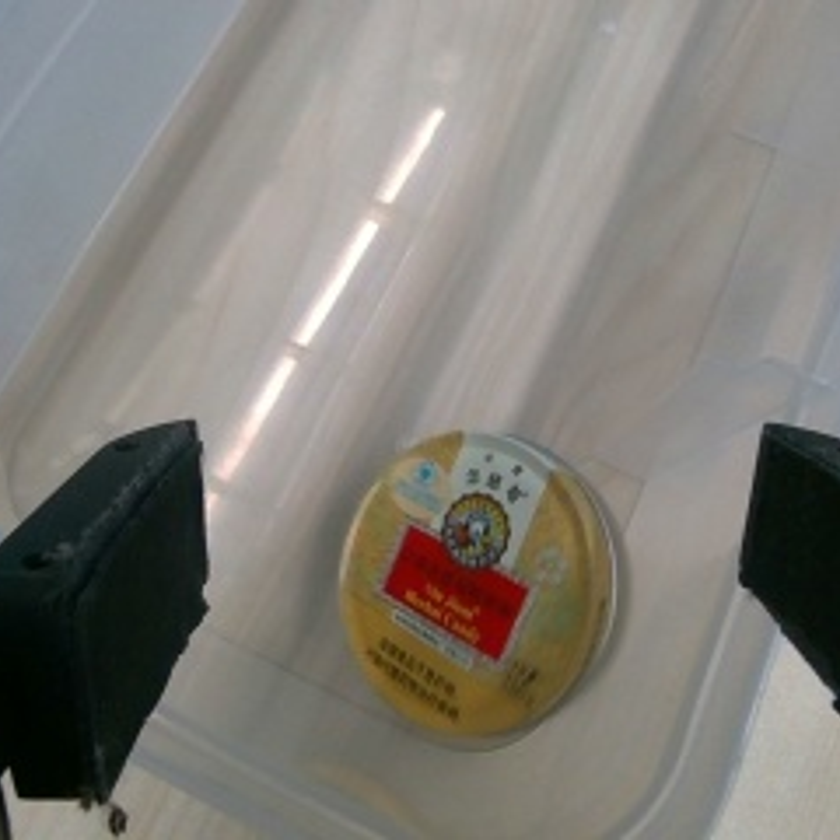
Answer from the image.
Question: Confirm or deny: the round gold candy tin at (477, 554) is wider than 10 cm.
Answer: No.

